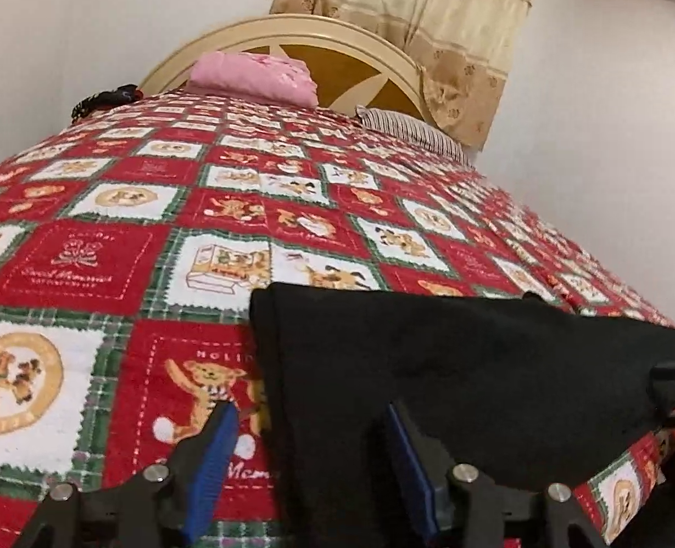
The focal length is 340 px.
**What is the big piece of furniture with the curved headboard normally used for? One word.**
Sleeping

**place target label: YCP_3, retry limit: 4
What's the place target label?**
YCP_3

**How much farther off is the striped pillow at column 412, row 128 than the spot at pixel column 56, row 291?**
About 1350 millimetres.

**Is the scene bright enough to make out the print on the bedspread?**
Yes, the lighting is good enough to see the bedspread's print clearly.

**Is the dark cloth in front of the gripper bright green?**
No, the cloth in front of the gripper is black.

